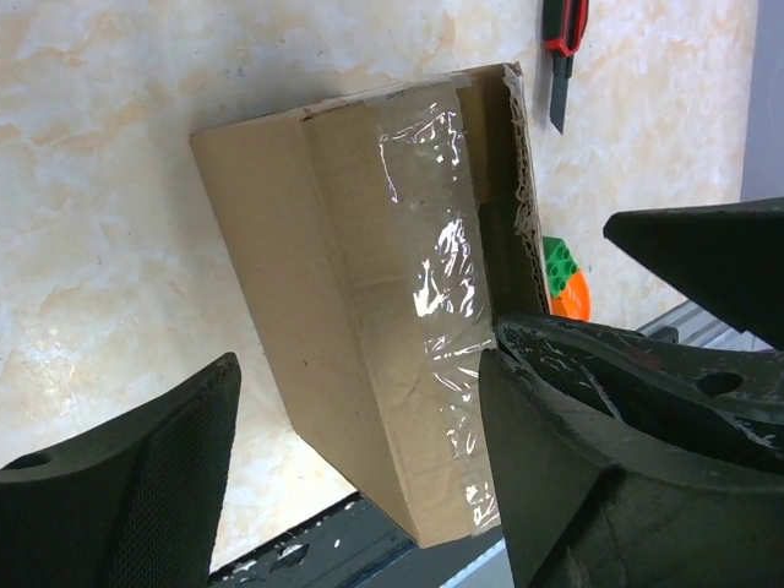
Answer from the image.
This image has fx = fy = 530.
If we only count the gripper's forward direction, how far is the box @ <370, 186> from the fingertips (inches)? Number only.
1.9
